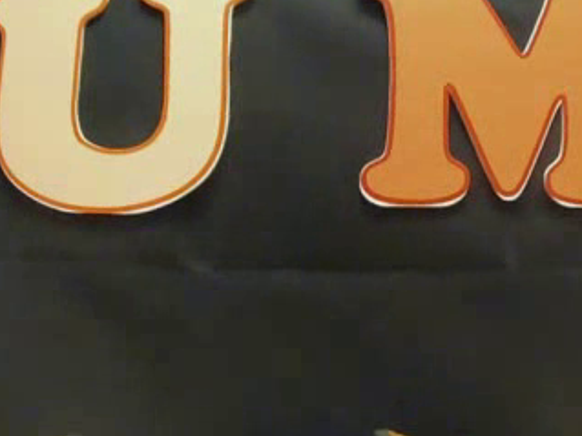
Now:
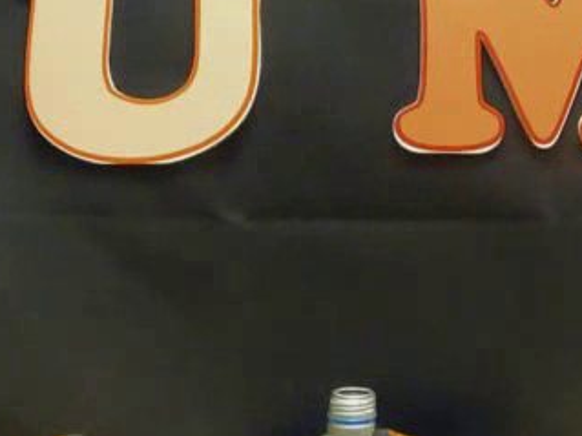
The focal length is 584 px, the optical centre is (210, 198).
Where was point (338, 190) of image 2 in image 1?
[303, 241]
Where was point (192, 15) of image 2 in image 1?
[161, 64]
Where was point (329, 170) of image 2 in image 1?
[296, 222]
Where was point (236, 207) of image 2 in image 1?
[203, 257]
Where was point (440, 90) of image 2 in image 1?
[407, 143]
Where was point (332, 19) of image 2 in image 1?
[302, 69]
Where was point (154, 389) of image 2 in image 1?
[122, 431]
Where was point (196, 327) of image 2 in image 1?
[162, 372]
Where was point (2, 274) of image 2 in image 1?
out of view
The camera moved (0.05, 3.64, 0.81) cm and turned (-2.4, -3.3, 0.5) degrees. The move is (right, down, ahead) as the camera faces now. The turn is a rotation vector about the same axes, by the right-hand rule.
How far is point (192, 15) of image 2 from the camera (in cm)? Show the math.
In image 1: (161, 64)
Lens distortion: too large to triangulate
Estimated depth ≈ 67.9 cm
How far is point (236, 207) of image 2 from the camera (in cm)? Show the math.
In image 1: (203, 257)
Lens distortion: too large to triangulate
Estimated depth ≈ 66.1 cm
